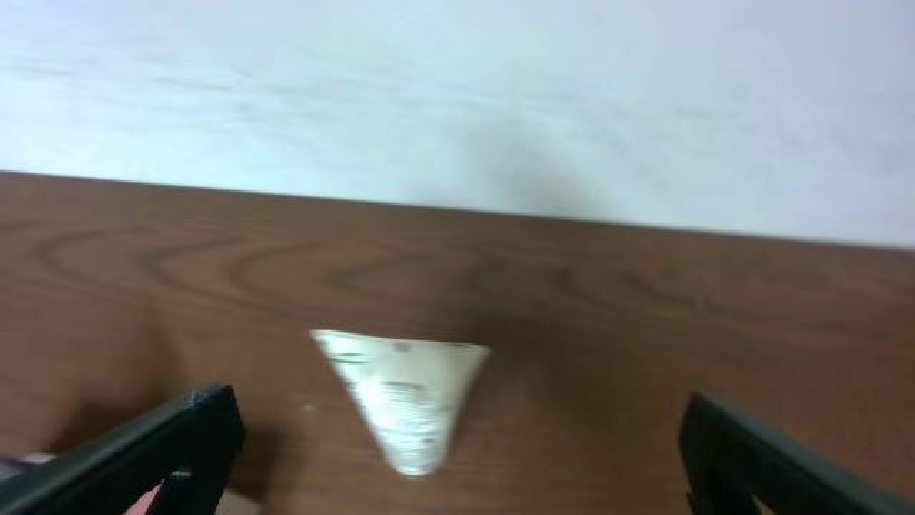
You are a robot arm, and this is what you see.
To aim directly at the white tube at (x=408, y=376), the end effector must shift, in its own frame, down.
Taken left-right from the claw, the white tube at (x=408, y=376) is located 2.2 cm to the left.
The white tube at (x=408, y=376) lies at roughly 22.4 cm from the camera.
